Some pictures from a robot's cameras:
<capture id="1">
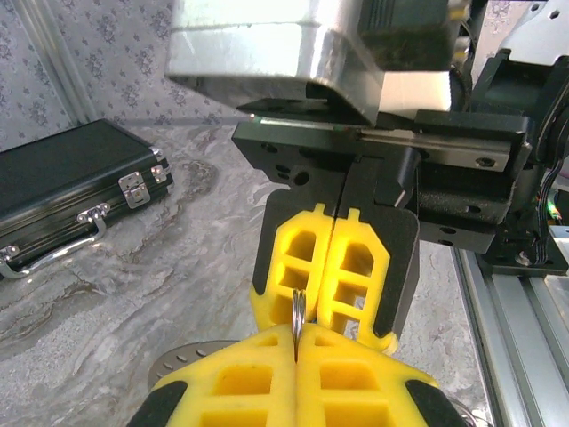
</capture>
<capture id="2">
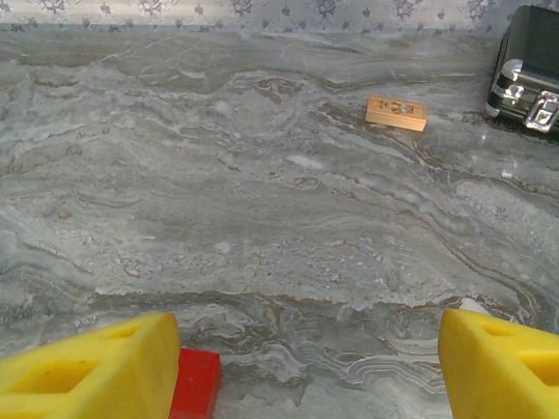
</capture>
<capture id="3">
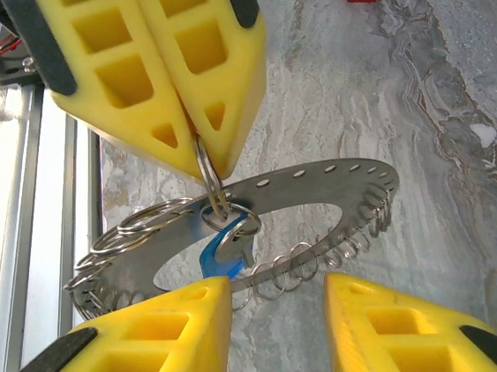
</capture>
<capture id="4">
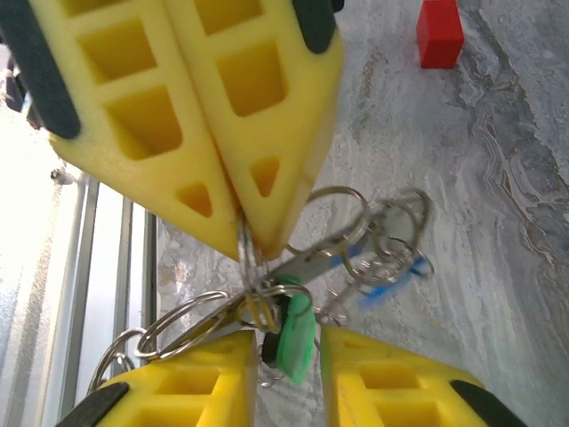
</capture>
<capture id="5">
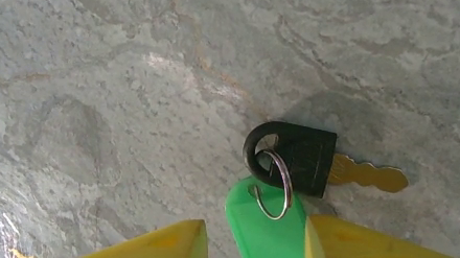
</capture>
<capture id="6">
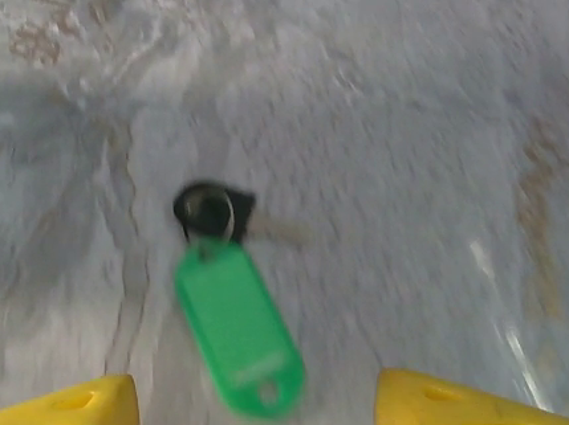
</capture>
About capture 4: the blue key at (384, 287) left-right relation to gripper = right
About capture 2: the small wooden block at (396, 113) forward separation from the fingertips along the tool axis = 33 centimeters
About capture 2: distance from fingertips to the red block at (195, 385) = 14 centimeters
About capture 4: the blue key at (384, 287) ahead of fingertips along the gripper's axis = 11 centimeters
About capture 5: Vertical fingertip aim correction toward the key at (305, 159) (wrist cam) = up
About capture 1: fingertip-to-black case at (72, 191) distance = 36 centimeters
